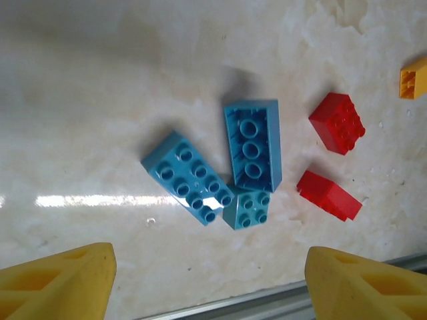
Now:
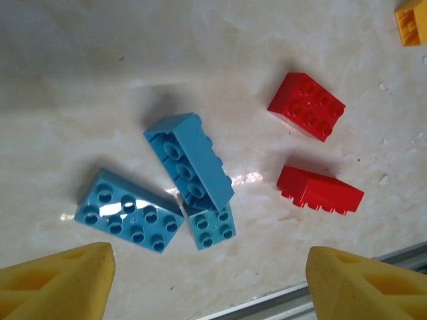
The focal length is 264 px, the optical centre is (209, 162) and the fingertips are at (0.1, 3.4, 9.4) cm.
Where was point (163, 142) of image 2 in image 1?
[238, 120]
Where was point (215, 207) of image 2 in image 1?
[271, 188]
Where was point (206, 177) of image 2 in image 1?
[273, 158]
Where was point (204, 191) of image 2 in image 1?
[264, 171]
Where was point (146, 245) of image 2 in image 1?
[197, 214]
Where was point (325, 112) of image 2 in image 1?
[352, 131]
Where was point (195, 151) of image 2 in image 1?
[273, 132]
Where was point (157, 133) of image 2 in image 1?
[238, 109]
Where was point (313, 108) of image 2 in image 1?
[347, 124]
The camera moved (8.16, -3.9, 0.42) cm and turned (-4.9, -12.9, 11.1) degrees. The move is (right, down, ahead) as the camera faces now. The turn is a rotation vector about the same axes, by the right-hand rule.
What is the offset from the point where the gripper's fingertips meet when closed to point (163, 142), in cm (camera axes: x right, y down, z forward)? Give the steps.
In image 1: (238, 120)
Lens distortion: small
Corrected for the turn = (238, 120) rotated by (4.9, 12.9, -11.1) degrees = (290, 83)
Disparity in x = 290 - 163 = 127 px
Pixels from centre = 290 - 209 = 81 px
Depth = (focal length × move right - pixels from centre × move ahead) / disparity = (264 × 8.16 - 81 × 0.42) / 127 = (2154.24 - 34.02) / 127 = 2120.22 / 127 = 16.7 cm
Right of the camera = (x - centre x) × depth / focal length = (163 - 209) × 16.7 / 264 = -2.9 cm
Down from the camera = (y - centre y) × depth / focal length = (142 - 162) × 16.7 / 264 = -1.3 cm
Offset = (right, down, depth) - fingertips = (-2.9, -1.3, 16.7) - (0.1, 3.4, 9.4) = (-3.0, -4.7, 7.3) cm
Between the fingers? no
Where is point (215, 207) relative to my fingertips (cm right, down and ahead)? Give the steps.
In image 1: (271, 188)
Lens distortion: small
Corrected for the turn = (271, 188) rotated by (4.9, 12.9, -11.1) degrees = (340, 147)
Disparity in x = 340 - 215 = 125 px
Pixels from centre = 340 - 209 = 131 px
Depth = (focal length × move right - pixels from centre × move ahead) / disparity = (264 × 8.16 - 131 × 0.42) / 125 = (2154.24 - 55.02) / 125 = 2099.22 / 125 = 16.8 cm
Right of the camera = (x - centre x) × depth / focal length = (215 - 209) × 16.8 / 264 = 0.4 cm
Down from the camera = (y - centre y) × depth / focal length = (207 - 162) × 16.8 / 264 = 2.9 cm
Offset = (right, down, depth) - fingertips = (0.4, 2.9, 16.8) - (0.1, 3.4, 9.4) = (0.3, -0.5, 7.4) cm
Between the fingers? no
